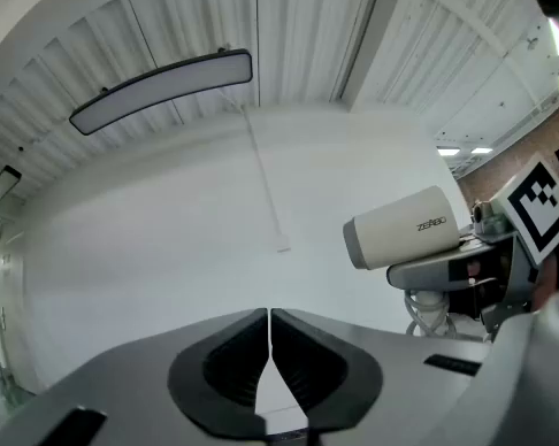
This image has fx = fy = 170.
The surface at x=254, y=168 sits one thousand one hundred sixty-two millimetres from the camera.
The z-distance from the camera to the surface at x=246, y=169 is one thousand one hundred fifty-six millimetres.
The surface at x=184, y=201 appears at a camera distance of one thousand seventy millimetres.
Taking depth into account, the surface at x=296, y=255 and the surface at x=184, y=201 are eight hundred thirteen millimetres apart.
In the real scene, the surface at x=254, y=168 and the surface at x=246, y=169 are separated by fifty-six millimetres, point to point.
